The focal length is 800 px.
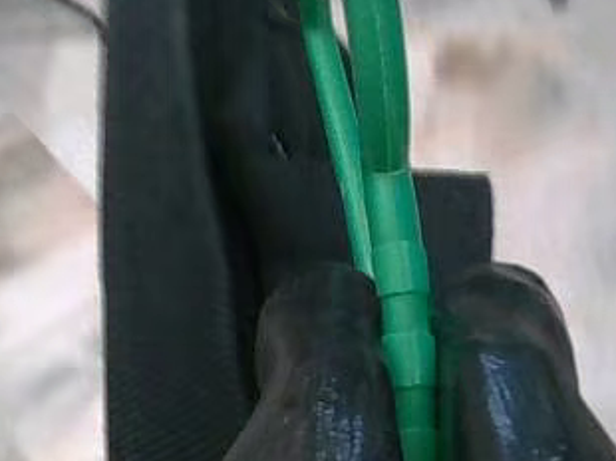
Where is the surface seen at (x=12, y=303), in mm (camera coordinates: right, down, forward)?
(-396, 98, 1074)

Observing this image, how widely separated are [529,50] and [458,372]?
109.2cm

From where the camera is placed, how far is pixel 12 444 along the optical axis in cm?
97.3

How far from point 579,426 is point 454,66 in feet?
3.578

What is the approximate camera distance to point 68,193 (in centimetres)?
114.4

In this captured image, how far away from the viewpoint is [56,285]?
1.071m

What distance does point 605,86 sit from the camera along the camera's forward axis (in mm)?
1034

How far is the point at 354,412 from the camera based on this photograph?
66mm

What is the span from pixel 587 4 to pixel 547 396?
1153 mm

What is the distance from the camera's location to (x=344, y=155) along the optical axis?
0.102 meters

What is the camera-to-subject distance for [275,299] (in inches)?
3.43

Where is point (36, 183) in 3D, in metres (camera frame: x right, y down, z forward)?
(-0.393, -0.066, 1.168)

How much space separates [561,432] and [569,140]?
1003 millimetres

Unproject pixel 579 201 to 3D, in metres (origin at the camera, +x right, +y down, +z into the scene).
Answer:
(0.330, -0.035, 0.965)

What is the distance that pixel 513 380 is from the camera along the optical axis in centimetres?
6.8

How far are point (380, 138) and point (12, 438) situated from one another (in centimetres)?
99.8

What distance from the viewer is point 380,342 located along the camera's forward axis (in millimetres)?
80
